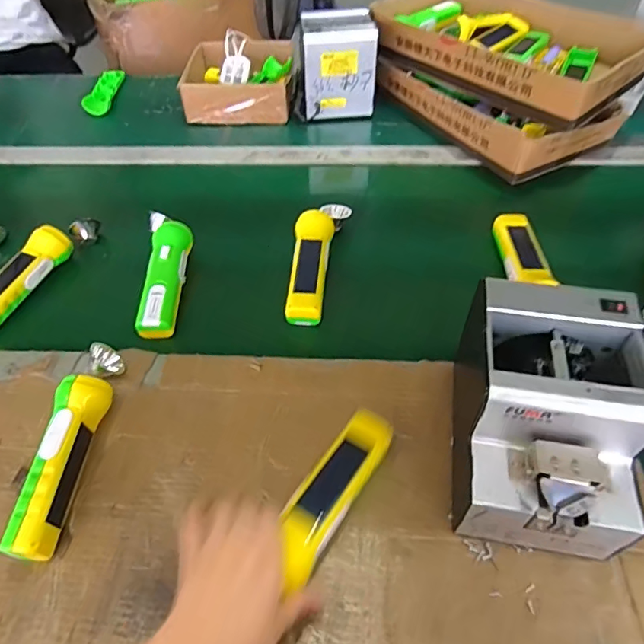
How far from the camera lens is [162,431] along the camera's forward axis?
1.641 feet

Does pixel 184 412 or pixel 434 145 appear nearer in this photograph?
pixel 184 412

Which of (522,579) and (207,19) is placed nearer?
(522,579)

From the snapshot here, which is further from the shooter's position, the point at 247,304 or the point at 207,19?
the point at 207,19

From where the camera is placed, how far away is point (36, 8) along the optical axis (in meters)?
1.38

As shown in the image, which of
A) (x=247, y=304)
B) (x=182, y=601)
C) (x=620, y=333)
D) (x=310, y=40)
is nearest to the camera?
(x=182, y=601)

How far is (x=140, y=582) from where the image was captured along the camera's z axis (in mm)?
417

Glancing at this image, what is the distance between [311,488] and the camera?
1.418 feet

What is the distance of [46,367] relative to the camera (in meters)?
0.56

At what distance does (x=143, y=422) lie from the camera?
0.51 metres

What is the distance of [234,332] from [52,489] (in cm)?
67.4

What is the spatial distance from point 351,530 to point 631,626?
22.4cm

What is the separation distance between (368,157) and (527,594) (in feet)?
2.15

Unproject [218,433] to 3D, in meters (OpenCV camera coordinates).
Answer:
(-0.107, 0.114, 0.501)

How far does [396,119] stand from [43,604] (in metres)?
0.85

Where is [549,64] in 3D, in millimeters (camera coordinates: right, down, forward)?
(359, -409, 778)

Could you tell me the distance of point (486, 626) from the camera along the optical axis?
39.7 cm

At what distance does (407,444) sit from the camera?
0.49 m

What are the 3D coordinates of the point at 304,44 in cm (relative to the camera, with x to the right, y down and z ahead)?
(-2.9, -45.4, 79.0)

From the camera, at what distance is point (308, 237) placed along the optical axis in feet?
2.10

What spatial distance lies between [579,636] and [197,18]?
1.49 m

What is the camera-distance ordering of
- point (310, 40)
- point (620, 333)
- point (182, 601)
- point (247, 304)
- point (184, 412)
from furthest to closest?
1. point (247, 304)
2. point (310, 40)
3. point (184, 412)
4. point (620, 333)
5. point (182, 601)

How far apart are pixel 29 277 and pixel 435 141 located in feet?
2.16
